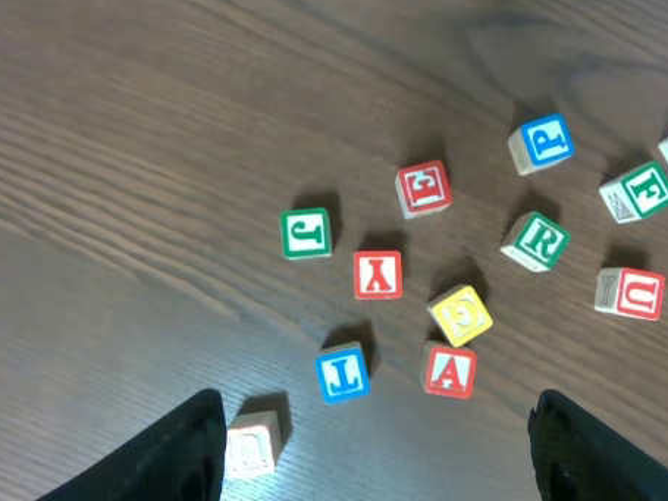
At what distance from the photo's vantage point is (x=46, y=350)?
1.135 ft

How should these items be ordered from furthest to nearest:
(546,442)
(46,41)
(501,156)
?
(46,41) → (501,156) → (546,442)

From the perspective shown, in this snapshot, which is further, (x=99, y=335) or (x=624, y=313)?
(x=99, y=335)

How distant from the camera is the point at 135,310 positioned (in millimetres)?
344

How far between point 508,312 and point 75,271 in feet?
1.001

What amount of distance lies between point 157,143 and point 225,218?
0.072 m

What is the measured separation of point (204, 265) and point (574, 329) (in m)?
0.265

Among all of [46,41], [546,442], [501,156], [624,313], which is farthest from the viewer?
[46,41]

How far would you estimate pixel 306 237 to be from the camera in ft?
1.014

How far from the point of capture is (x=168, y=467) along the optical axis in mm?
73

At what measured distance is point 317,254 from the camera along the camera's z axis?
1.014 ft

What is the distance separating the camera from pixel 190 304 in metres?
0.342

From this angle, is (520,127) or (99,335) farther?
(99,335)

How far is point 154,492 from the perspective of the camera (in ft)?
0.229

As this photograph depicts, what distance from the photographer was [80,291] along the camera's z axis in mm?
347

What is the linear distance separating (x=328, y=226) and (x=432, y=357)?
0.107 metres

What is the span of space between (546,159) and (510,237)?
5.7 cm

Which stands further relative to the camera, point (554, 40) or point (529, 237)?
point (554, 40)

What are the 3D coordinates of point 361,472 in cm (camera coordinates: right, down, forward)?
(2.0, 15.3, 32.9)

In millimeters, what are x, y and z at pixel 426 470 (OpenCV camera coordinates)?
(64, 153, 327)

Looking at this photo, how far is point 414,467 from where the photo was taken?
0.327m

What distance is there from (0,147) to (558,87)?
15.84 inches

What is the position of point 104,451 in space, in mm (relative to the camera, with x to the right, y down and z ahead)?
(-156, 138, 340)
